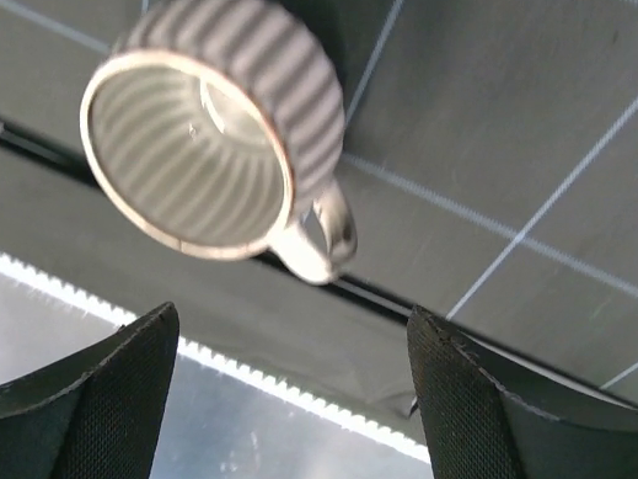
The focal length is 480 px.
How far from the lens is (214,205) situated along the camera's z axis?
0.228 m

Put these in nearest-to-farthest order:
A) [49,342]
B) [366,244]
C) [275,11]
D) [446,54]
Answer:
[275,11] → [446,54] → [366,244] → [49,342]

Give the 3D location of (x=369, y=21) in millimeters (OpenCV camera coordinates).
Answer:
(21, -92, 207)

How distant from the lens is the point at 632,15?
0.600ft

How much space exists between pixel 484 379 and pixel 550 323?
212 mm

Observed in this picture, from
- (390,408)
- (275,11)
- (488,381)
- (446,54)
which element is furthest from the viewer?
(390,408)

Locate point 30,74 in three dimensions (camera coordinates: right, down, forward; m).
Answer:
(-0.163, -0.093, 0.266)

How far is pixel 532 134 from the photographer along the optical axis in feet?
0.712

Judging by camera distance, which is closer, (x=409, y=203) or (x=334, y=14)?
(x=334, y=14)

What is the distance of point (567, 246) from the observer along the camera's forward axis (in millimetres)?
245

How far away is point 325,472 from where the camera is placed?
1.439ft

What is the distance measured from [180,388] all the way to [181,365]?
1.46 inches

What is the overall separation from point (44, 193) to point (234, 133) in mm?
157

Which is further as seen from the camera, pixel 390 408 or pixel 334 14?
pixel 390 408

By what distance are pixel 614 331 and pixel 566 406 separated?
232 mm

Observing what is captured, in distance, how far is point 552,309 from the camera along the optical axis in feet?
0.886

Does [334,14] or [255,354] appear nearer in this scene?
[334,14]

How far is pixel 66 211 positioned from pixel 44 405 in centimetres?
28.5

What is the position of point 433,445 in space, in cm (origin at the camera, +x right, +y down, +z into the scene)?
(2.9, 5.2, 12.1)

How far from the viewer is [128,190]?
7.98 inches

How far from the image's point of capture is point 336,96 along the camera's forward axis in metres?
0.195

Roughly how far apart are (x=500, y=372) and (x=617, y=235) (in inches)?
7.07

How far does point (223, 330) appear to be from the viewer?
13.86 inches
